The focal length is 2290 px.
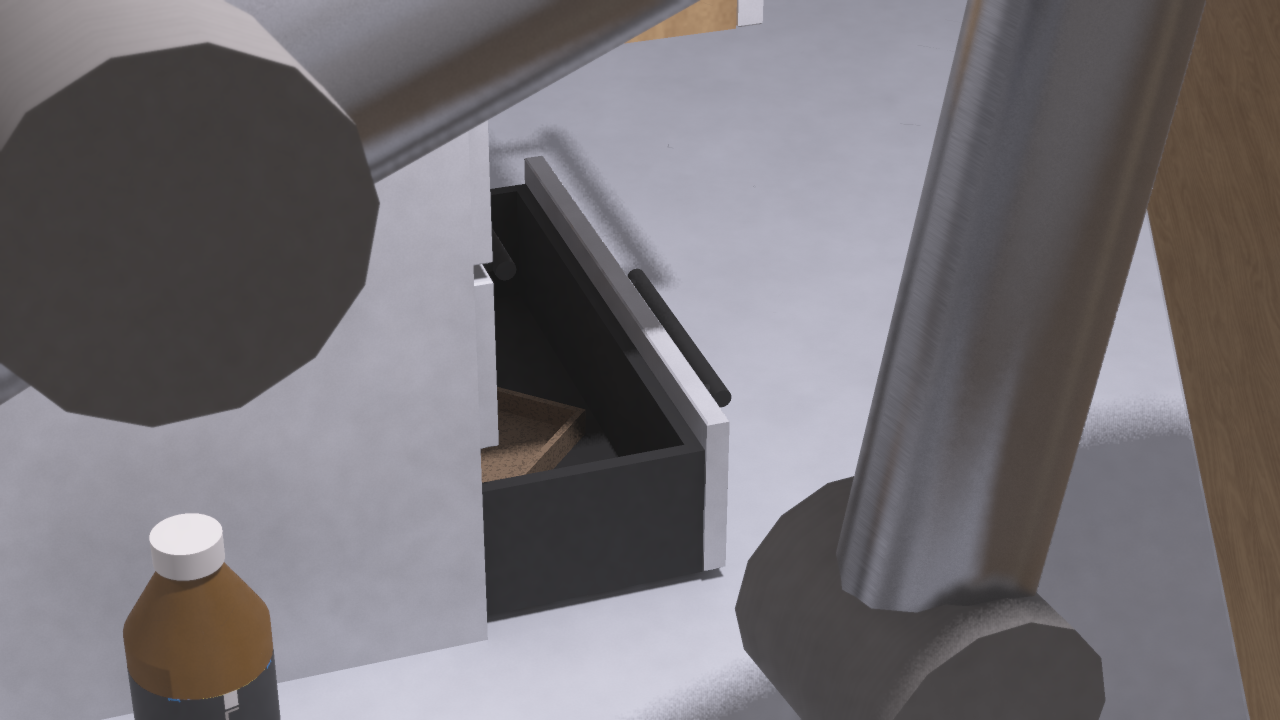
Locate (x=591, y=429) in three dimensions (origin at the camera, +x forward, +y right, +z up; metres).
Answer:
(1.297, -0.027, -0.039)

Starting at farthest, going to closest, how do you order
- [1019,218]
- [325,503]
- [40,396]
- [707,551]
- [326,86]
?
[707,551], [325,503], [40,396], [1019,218], [326,86]

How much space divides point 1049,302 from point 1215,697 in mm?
354

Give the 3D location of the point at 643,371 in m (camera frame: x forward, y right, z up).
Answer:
(1.212, 0.002, -0.006)

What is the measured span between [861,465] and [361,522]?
283 millimetres

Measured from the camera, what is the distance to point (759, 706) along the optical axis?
1103mm

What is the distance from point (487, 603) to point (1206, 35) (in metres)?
2.99

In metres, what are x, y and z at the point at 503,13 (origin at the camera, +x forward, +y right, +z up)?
(0.633, -0.038, 0.096)

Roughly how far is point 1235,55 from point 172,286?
3.43 metres

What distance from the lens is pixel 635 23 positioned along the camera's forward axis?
670 mm

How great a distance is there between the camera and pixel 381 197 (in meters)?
1.00

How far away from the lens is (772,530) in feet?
3.17

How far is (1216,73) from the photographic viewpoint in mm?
3737

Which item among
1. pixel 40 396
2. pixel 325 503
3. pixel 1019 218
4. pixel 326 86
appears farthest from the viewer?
pixel 325 503

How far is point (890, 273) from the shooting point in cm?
147.4

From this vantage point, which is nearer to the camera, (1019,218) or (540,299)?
(1019,218)

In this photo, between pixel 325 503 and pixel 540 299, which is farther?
pixel 540 299

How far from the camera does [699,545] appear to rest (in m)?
1.18

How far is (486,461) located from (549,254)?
0.479 feet

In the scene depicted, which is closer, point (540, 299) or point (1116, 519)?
point (1116, 519)

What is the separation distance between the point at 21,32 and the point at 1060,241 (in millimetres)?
395

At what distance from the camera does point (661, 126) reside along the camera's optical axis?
166.2 cm

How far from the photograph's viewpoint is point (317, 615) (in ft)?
3.62
